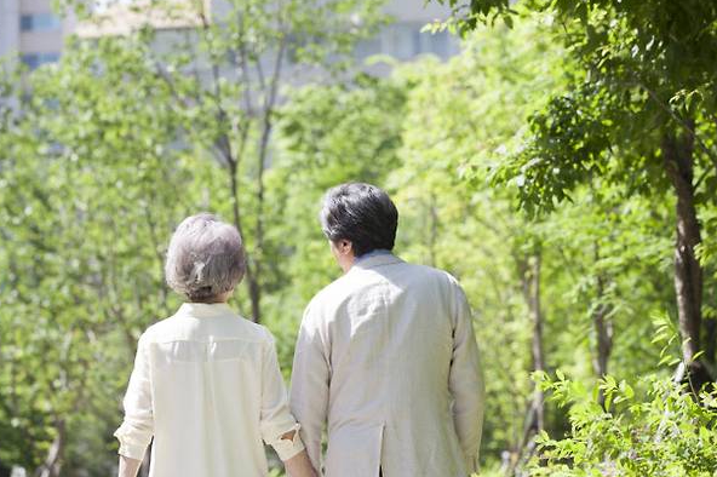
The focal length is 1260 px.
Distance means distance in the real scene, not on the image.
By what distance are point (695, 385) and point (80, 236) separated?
51.9 ft

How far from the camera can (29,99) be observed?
72.7 feet

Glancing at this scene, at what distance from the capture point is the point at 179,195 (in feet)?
68.4

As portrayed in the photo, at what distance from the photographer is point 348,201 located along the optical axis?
4.66 meters

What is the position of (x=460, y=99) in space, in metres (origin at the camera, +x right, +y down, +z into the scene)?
(1.40, -1.89, 17.26)

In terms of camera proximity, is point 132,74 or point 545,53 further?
point 132,74

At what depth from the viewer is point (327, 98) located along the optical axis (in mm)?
20284

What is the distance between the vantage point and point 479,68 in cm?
1681

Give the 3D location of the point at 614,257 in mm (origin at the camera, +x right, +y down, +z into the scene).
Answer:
(2610, 191, 12885)

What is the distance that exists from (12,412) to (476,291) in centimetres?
1267

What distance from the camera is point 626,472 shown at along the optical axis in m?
4.93

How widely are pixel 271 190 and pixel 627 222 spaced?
16.6 meters

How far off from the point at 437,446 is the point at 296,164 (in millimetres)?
19822

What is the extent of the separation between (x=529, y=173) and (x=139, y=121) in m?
12.7

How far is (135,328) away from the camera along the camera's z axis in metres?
22.4

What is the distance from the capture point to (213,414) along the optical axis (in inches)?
178

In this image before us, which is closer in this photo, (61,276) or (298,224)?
(61,276)

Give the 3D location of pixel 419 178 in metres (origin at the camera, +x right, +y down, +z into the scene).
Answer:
(0.85, -0.84, 17.64)

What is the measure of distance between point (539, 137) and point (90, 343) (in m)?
18.0

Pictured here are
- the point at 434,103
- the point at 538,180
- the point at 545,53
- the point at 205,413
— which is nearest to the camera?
the point at 205,413

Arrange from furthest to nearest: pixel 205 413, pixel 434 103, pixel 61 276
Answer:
pixel 61 276 > pixel 434 103 > pixel 205 413

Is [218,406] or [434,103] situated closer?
[218,406]

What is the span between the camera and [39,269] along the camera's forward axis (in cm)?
2292
